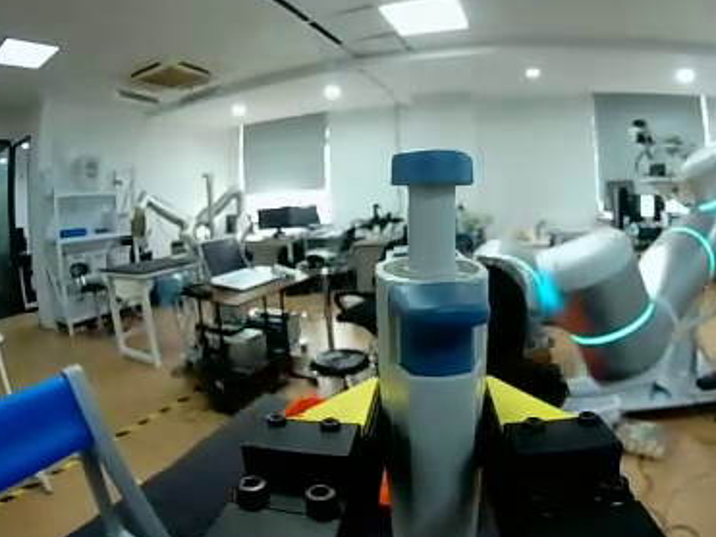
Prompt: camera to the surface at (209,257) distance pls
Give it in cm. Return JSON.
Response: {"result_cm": 228.8}

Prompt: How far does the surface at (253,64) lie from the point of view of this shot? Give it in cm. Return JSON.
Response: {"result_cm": 372.0}

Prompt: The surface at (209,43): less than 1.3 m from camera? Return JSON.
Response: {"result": false}

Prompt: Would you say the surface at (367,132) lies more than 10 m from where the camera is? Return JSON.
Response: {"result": false}

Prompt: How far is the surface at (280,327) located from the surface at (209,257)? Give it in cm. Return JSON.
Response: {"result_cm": 82.6}

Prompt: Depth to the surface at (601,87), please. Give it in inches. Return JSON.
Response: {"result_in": 157.3}

